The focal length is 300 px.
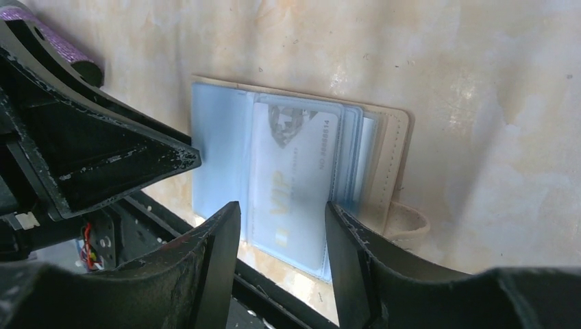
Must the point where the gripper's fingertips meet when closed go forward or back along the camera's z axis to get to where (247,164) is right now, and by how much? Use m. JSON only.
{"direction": "forward", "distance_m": 0.032}

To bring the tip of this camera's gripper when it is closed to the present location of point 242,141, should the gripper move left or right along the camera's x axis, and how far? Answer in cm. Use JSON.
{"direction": "left", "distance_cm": 2.5}

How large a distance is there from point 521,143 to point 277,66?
11.9 cm

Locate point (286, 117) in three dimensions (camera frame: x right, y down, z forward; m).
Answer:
(-0.002, -0.026, 0.158)

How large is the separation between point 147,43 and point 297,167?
18.0 centimetres

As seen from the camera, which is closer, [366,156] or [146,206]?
[366,156]

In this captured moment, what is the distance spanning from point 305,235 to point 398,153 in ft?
0.220

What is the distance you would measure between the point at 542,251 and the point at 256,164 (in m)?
0.136

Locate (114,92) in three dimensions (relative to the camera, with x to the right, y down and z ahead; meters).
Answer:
(-0.177, -0.074, 0.294)

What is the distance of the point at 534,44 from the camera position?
10.0 cm

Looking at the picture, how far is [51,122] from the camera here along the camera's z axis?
151mm

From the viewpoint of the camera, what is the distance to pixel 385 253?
83 millimetres

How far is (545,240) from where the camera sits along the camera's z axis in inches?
4.20

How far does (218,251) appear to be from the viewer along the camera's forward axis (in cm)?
9.6

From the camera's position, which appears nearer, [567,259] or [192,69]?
[567,259]

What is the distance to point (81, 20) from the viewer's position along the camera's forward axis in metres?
0.313

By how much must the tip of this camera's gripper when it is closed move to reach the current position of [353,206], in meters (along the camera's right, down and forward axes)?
(0.035, 0.000, -0.001)

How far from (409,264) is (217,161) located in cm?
15.2

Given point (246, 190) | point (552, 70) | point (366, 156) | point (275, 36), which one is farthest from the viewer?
point (246, 190)

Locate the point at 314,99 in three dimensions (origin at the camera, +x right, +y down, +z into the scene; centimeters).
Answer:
(1.2, -3.5, 15.4)

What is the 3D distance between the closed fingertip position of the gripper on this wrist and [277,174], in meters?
0.025

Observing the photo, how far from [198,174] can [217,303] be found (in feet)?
0.442

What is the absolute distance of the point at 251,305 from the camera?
0.727ft

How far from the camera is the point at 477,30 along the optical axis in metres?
0.109

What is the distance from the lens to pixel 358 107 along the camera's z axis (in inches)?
5.47

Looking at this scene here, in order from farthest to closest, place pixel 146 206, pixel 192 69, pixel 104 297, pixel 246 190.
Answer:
pixel 146 206 > pixel 192 69 > pixel 246 190 > pixel 104 297

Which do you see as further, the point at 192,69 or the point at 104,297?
the point at 192,69
